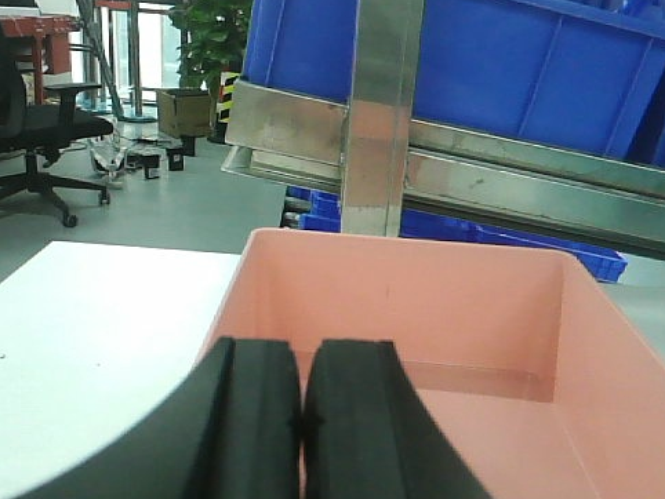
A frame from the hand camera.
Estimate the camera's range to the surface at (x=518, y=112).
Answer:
That's 762mm.
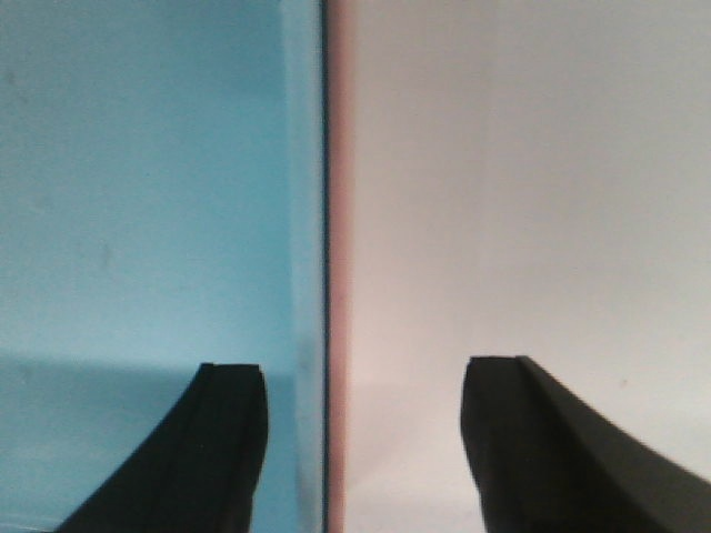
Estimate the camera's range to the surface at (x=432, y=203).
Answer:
That's 198mm.
